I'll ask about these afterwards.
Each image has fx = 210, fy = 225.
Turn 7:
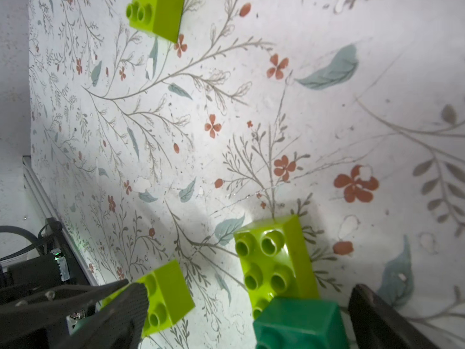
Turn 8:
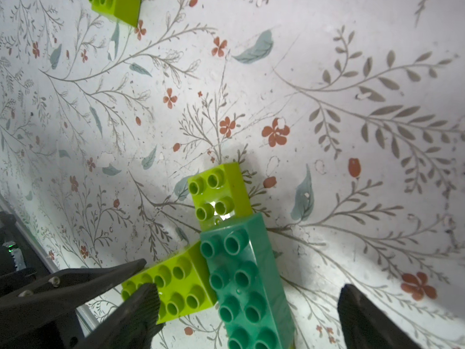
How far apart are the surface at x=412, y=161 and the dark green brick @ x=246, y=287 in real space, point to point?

Roughly 9.9cm.

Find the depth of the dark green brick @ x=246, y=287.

About 10.7cm.

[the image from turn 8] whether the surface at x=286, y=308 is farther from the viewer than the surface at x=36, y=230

nope

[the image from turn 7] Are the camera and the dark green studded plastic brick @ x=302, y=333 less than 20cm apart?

yep

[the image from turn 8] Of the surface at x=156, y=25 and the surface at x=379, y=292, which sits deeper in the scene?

The surface at x=156, y=25.

